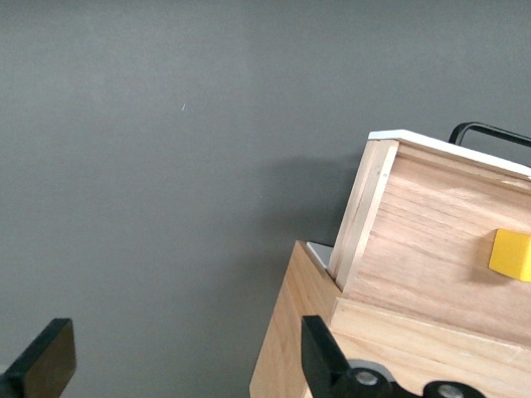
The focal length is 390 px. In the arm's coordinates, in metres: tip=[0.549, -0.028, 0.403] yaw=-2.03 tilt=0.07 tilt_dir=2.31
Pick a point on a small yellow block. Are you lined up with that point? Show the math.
Small yellow block: at (511, 256)
Spot straight below the gripper: (214, 195)
Gap right in the image ≈ 0.337 m
Gap up in the image ≈ -0.055 m
Image right, in the arm's axes = (cos(yaw), sin(yaw)) = (cos(-2.03), sin(-2.03)) = (-0.443, -0.896)
Image up, in the arm's axes = (-sin(yaw), cos(yaw)) = (0.896, -0.443)
Move = gap right · image right + gap up · image up = 0.337 · (-0.443, -0.896) + (-0.055) · (0.896, -0.443) = (-0.199, -0.278) m
Target = tip + move = (0.549, -0.028) + (-0.199, -0.278) = (0.350, -0.306) m
Length of the move = √((-0.199)² + (-0.278)²) = 0.342 m
Lined up (within 0.02 m)? 0.342 ≥ 0.02, so no
